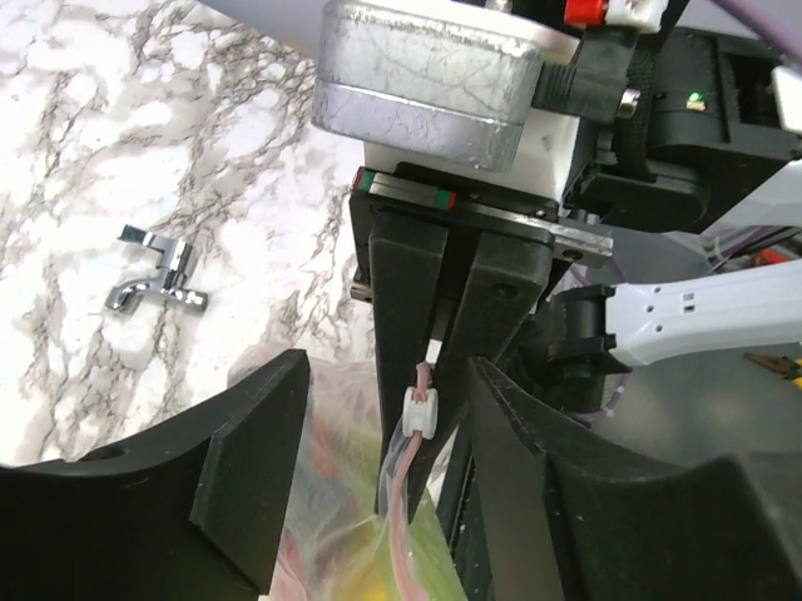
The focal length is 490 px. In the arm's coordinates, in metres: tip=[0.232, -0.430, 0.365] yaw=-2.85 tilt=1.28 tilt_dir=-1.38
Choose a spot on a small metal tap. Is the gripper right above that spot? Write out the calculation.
Small metal tap: pixel (177, 263)
Going straight down, the gripper lands at: (284, 460)
Offset right in the picture ~ -0.117 m
Offset up in the picture ~ 0.172 m
Picture right, in the arm's axes = (cos(yaw), sin(yaw)) = (cos(-2.85), sin(-2.85)) = (-0.958, -0.287)
Picture up, in the arm's axes = (-sin(yaw), cos(yaw)) = (0.287, -0.958)
Move = offset right * picture right + offset up * picture up = -0.117 * (-0.958, -0.287) + 0.172 * (0.287, -0.958) = (0.161, -0.131) m
Target = tip + move = (0.232, -0.430) + (0.161, -0.131) = (0.393, -0.561) m
Distance to move = sqrt(0.161**2 + (-0.131)**2) = 0.208 m
Lined up (within 0.02 m)? 0.208 >= 0.02, so no
